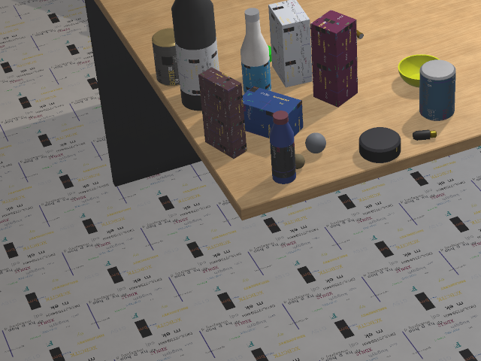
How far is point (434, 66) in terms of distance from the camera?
288.2 cm

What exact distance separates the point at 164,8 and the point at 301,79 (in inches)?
18.88

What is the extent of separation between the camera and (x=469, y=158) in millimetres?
3865

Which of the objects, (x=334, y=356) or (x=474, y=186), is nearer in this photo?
(x=334, y=356)

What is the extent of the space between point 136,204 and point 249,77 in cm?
95.9

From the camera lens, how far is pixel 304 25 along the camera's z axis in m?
2.97

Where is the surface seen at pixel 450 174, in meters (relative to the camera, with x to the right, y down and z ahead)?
(0.576, -0.018, 3.815)

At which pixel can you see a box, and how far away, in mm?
(264,107), 2874 mm

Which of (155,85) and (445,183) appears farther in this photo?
(445,183)

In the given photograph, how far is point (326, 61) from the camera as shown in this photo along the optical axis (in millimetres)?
2929

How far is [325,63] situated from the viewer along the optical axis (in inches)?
115.52

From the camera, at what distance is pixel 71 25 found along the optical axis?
457.2 centimetres

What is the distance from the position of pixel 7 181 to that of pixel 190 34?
1212mm

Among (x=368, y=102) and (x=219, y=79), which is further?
(x=368, y=102)

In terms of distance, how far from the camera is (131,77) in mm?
3688

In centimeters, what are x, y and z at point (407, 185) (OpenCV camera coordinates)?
(45.6, 1.3, 378.8)

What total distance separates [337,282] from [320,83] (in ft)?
2.30

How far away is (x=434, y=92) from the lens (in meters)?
2.87
